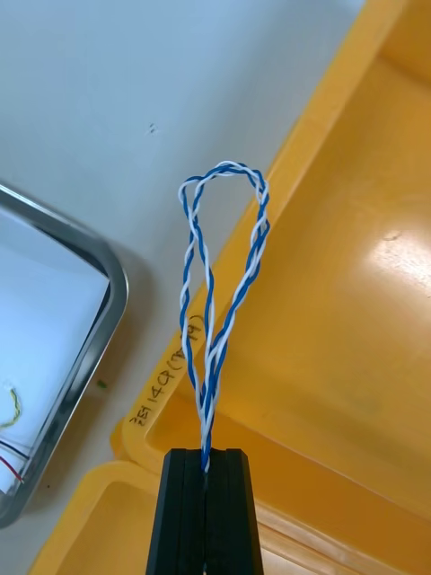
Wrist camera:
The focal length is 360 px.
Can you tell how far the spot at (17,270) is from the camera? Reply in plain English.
Roughly 25.0 cm from the viewpoint.
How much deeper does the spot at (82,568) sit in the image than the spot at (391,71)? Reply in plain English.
Looks like 9.6 cm.
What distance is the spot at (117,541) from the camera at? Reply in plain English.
The spot at (117,541) sits about 30.7 cm away.
